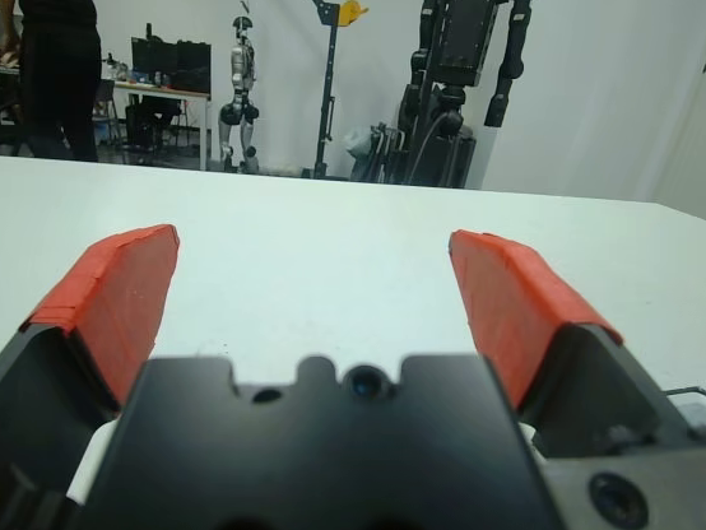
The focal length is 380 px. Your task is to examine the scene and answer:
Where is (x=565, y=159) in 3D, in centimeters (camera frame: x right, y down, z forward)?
(141.1, -70.1, 271.7)

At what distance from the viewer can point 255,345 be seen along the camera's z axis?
0.240 m

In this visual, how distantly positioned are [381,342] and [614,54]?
3025 mm

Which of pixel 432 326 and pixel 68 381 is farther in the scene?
pixel 432 326

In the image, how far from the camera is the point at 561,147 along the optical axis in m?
2.682

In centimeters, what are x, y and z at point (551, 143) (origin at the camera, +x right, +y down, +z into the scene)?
(129.8, -80.0, 267.0)

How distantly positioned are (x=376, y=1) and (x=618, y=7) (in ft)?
4.677

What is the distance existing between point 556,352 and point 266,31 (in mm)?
2780

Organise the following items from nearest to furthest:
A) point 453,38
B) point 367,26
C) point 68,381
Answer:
point 68,381 → point 453,38 → point 367,26

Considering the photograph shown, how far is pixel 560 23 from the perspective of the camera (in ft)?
7.863

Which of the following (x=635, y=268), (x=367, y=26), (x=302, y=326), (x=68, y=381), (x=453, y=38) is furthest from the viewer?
(x=367, y=26)

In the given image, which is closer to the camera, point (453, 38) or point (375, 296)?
point (375, 296)

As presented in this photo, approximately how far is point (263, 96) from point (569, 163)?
2098 millimetres

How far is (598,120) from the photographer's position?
2631 mm

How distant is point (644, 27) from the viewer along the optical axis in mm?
2436

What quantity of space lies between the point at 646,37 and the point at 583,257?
2.811m

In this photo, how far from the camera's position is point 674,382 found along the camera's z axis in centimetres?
27.8

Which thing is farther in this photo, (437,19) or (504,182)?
(504,182)

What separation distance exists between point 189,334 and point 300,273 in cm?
12.9

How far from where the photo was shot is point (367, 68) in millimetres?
2602

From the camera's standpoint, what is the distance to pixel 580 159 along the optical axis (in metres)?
2.723

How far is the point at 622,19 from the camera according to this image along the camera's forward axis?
2.414m

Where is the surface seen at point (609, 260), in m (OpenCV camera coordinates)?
(0.325, -0.005, 0.517)
